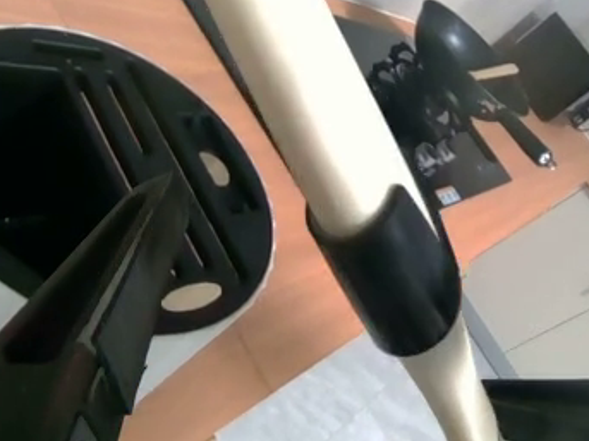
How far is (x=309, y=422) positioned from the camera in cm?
148.3

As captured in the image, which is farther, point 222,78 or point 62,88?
point 222,78

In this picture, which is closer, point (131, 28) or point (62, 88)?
point (62, 88)

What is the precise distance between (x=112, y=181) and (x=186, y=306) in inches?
1.93

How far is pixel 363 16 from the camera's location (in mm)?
1051

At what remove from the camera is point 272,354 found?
474mm

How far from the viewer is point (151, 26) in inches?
23.64

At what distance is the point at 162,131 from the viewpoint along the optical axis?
22.1 centimetres

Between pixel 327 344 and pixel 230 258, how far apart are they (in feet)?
1.09

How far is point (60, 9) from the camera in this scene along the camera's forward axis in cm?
52.2

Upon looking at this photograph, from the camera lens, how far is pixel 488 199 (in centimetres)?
97.4

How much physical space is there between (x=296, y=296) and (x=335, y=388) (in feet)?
3.81

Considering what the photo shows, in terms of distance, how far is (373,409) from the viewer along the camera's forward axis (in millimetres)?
1673

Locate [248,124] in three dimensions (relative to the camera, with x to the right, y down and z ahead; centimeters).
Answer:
(-5.0, -10.6, 62.4)

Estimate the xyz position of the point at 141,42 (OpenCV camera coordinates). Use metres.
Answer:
(-0.151, -0.178, 0.573)

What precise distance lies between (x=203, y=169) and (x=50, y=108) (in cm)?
5.6

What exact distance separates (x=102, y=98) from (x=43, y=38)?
0.03 metres

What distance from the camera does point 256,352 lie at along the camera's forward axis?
0.46 m

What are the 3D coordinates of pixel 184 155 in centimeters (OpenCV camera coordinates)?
(-4.2, -2.5, 22.1)

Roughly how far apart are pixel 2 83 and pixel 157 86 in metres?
0.06
